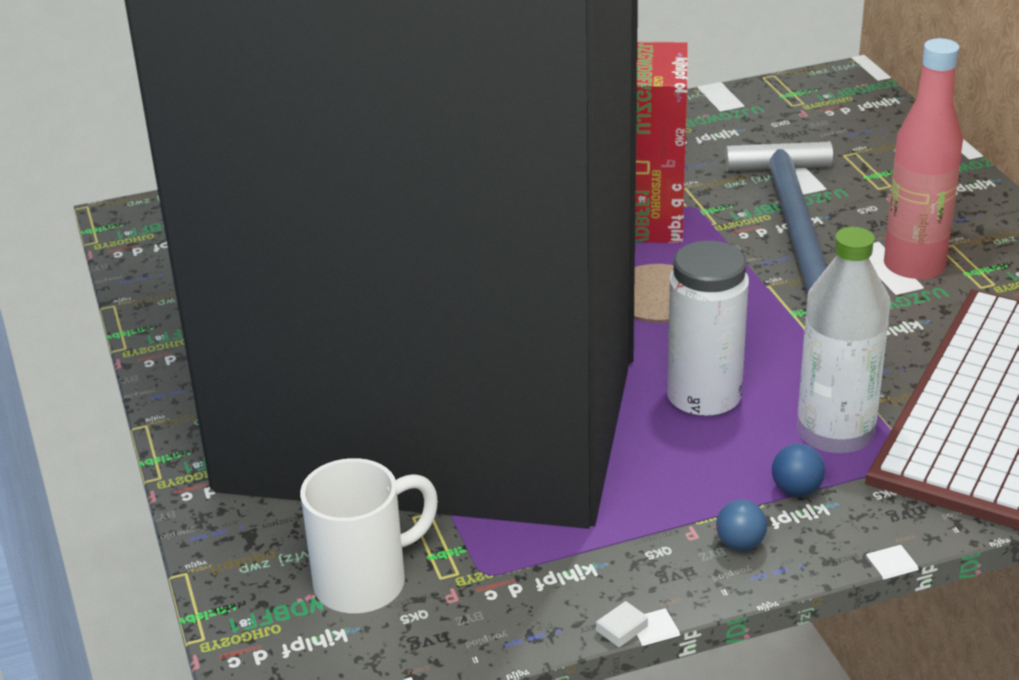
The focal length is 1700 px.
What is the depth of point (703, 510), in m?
1.375
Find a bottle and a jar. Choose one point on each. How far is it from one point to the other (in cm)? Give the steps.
Bottle: at (844, 349), depth ≈ 136.6 cm
Jar: at (707, 328), depth ≈ 141.3 cm
Offset in the image plane ≈ 10.6 cm
Depth offset = 141.3 - 136.6 = 4.7 cm
Distance = √(offset in the image plane² + depth offset²) = √(10.6² + 4.7²) = 11.6 cm
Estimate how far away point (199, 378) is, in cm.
134.3
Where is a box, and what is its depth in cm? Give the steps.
Position in the image: (661, 141)
Opposite edges: (660, 242), (662, 42)
Apparent span = √((662 - 660)² + (242 - 42)²) = 200 px
Real span ≈ 19.6 cm
Distance = focal length · real span / apparent span = 1700 · 19.6 / 200 = 166.6 cm
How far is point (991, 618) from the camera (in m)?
2.029
